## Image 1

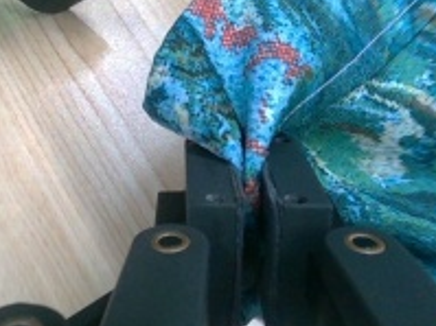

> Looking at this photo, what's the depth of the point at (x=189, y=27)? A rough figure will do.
10cm.
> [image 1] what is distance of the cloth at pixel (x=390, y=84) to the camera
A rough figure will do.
13cm.
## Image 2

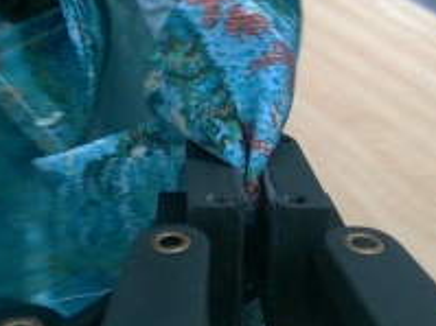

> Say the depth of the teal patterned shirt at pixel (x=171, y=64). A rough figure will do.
10cm.
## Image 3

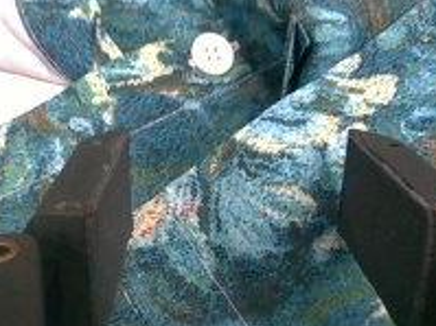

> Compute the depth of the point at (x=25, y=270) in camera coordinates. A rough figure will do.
6cm.
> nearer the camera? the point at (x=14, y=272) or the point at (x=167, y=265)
The point at (x=14, y=272).
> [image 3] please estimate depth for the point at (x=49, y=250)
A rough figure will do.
7cm.
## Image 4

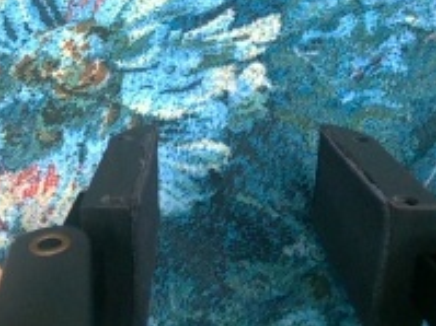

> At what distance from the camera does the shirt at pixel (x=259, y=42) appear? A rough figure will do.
14cm.
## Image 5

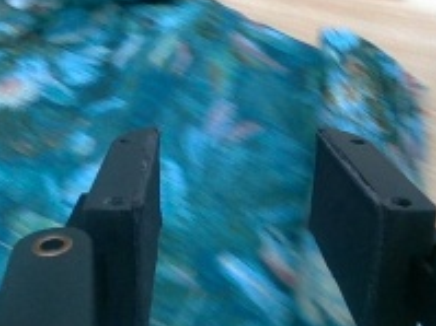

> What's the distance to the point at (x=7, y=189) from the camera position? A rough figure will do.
18cm.
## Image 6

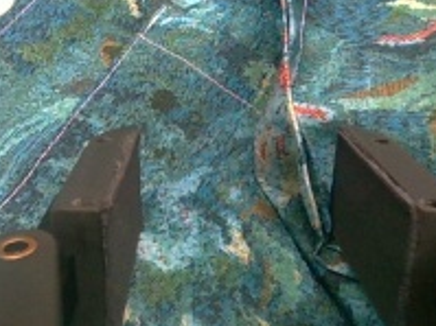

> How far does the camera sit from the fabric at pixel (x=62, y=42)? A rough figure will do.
11cm.
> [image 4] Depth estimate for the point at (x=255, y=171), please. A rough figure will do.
10cm.
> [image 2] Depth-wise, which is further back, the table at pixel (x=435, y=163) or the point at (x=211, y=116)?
The table at pixel (x=435, y=163).
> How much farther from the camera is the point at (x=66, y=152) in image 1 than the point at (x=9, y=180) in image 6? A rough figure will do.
4cm.
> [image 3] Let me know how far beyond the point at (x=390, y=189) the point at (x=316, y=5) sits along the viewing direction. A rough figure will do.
7cm.
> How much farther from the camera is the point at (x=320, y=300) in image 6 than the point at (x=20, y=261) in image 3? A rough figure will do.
2cm.
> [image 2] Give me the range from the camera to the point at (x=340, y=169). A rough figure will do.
34cm.
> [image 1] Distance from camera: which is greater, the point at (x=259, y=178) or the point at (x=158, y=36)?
The point at (x=158, y=36).
